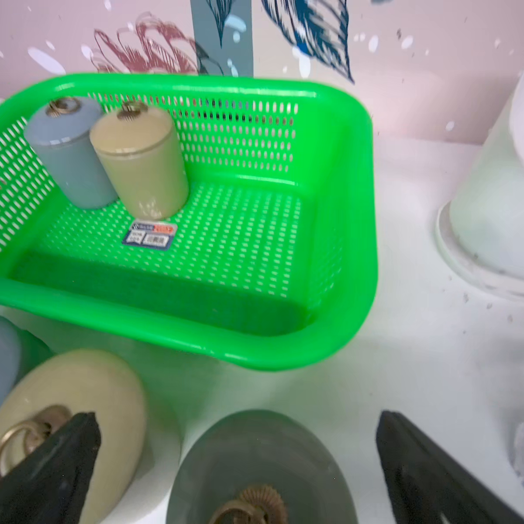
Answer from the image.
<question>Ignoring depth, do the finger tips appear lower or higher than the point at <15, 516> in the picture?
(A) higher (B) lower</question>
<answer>(A)</answer>
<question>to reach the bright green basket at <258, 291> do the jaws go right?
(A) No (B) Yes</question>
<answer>(B)</answer>
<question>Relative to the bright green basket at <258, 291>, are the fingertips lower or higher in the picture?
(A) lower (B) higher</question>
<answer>(A)</answer>
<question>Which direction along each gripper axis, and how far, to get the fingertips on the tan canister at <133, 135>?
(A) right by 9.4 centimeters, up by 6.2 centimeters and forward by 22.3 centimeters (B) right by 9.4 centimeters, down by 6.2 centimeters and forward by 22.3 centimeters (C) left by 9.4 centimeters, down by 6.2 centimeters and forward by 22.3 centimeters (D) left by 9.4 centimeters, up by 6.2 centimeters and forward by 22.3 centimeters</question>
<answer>(D)</answer>
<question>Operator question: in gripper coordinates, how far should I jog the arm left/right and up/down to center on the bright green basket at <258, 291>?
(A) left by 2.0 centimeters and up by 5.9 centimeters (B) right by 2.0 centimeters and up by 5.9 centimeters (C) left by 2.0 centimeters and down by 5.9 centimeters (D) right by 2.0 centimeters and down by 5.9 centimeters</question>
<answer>(D)</answer>
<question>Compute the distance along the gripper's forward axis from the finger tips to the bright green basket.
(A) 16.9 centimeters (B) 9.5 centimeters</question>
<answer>(A)</answer>
